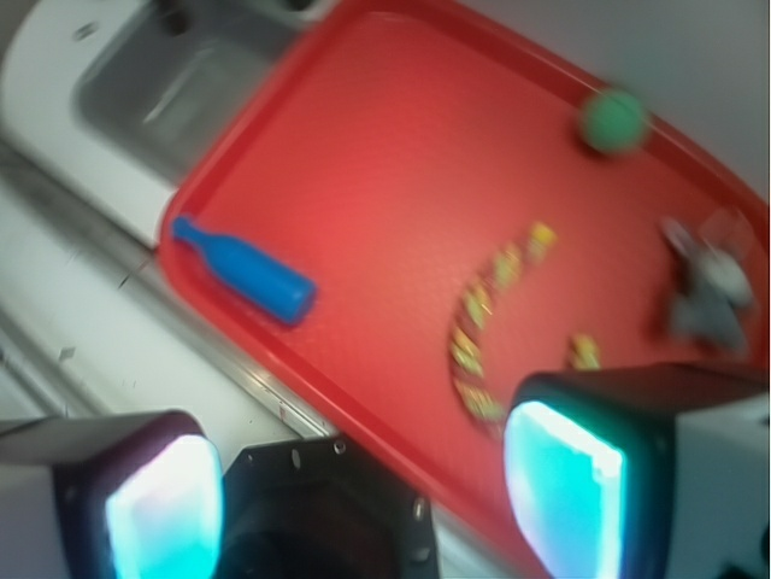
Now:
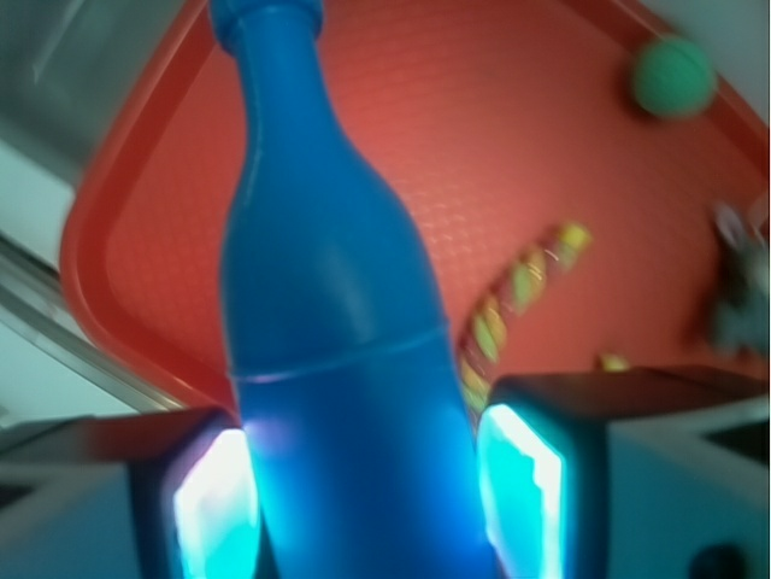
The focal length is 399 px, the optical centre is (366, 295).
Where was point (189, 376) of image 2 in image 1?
[247, 329]
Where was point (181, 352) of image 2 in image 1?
[244, 312]
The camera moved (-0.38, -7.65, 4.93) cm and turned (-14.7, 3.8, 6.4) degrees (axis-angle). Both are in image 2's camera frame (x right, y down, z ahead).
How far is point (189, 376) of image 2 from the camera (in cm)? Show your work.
In image 1: (247, 329)
Lens distortion: small
Without the rotation = (247, 329) rotated by (14.7, -3.8, -6.4) degrees = (215, 241)
Disparity in y = 241 - 376 = -135 px
Pixels from centre = 241 - 295 = -54 px
Depth = (focal length · move down - pixels from centre · move ahead) / disparity = (399 · (-7.65) - (-54) · 4.93) / (-135) = (-3052.35 - (-266.22)) / (-135) = -2786.13 / (-135) = 20.6 cm
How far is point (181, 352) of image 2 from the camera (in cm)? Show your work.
In image 1: (244, 312)
Lens distortion: small
Without the rotation = (244, 312) rotated by (14.7, -3.8, -6.4) degrees = (209, 223)
Disparity in y = 223 - 352 = -129 px
Pixels from centre = 223 - 295 = -72 px
Depth = (focal length · move down - pixels from centre · move ahead) / disparity = (399 · (-7.65) - (-72) · 4.93) / (-129) = (-3052.35 - (-354.96)) / (-129) = -2697.39 / (-129) = 20.9 cm
